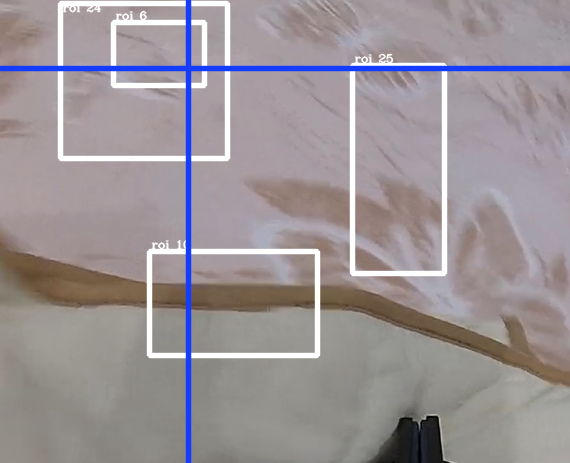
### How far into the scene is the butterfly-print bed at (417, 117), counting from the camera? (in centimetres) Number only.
24.2

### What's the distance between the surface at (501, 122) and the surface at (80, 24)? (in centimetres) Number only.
25.9

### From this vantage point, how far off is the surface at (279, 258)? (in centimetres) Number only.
16.7

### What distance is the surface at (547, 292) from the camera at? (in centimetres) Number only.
18.1

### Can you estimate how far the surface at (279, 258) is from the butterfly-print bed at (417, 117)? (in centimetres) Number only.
12.5

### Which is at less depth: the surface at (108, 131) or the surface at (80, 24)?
surface at (108, 131)

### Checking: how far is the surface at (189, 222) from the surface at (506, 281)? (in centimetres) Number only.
12.9

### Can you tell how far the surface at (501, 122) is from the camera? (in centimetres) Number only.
26.2

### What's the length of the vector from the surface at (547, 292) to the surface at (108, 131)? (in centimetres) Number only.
20.1

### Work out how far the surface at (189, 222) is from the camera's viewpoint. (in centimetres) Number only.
16.9

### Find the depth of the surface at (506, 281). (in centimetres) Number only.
18.1

